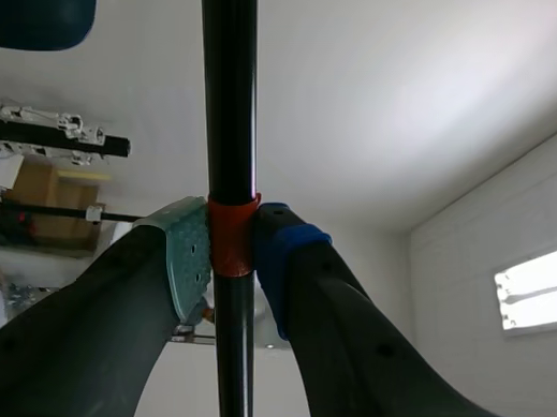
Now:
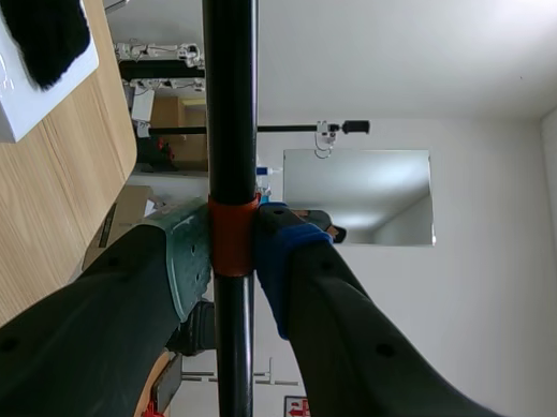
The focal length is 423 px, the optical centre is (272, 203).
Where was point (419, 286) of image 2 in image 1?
[292, 392]
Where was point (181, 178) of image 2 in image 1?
[41, 256]
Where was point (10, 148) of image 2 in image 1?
out of view
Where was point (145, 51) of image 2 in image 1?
[18, 113]
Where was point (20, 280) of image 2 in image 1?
out of view
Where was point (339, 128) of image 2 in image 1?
hidden
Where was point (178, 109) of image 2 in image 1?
[50, 180]
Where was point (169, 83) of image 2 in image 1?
[42, 150]
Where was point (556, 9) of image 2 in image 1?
[422, 141]
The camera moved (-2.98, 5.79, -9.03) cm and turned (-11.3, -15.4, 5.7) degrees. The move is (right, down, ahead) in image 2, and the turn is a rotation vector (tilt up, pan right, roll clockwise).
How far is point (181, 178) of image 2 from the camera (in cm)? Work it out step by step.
Same point in image 1: (41, 256)
Lens distortion: small
Corrected for the turn = (41, 256) rotated by (11.3, 15.4, -5.7) degrees = (176, 186)
Disparity in y = 186 − 178 = 8 px, too small to triangulate
Depth by eye ≈ 249.5 cm
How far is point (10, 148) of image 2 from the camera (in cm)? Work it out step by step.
Same point in image 1: out of view, so can't triangulate
Depth by eye ≈ 40.0 cm
